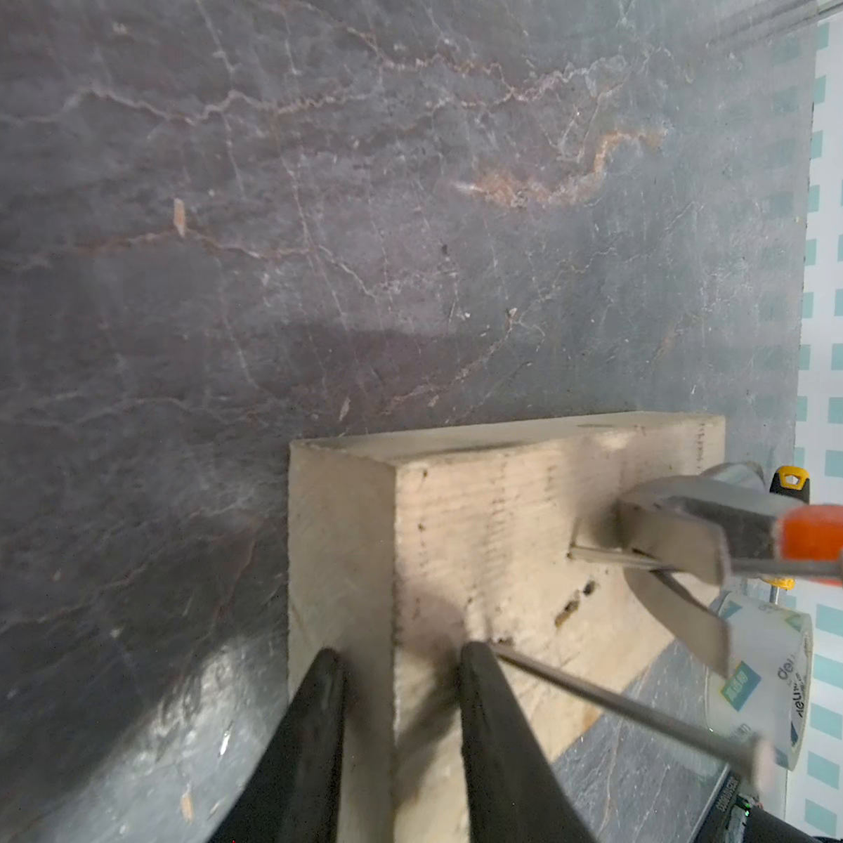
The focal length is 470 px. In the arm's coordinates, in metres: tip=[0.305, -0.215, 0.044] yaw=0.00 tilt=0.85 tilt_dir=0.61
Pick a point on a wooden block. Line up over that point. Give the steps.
Wooden block: pixel (437, 522)
Going straight down, the gripper lands at: (399, 675)
Error right in the image: about 0.001 m
Error up in the image: about 0.031 m
Image right, in the arm's axes = (cos(yaw), sin(yaw)) = (cos(0.00), sin(0.00)) = (1.000, 0.000)
Image up, in the arm's axes = (-sin(yaw), cos(yaw)) = (0.000, 1.000)
Move = error right * image right + error up * image up = 0.001 * (1.000, 0.000) + 0.031 * (0.000, 1.000) = (0.001, 0.031) m
Goal = tip + move = (0.305, -0.215) + (0.001, 0.031) = (0.306, -0.184) m
Length of the move = sqrt(0.001^2 + 0.031^2) = 0.031 m
Already lined up (within 0.02 m)? 0.031 >= 0.02, so no
